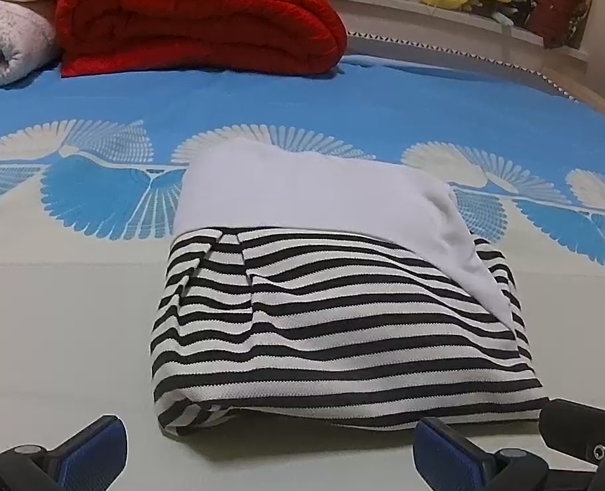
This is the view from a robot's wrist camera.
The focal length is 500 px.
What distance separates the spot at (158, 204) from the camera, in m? About 0.51 meters
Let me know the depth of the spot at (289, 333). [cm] About 29 centimeters
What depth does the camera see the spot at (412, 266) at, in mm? About 350 millimeters
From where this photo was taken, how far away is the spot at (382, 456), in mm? About 283 millimeters
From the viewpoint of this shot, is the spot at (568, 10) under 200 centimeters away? Yep
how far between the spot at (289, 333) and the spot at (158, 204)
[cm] About 28 centimeters
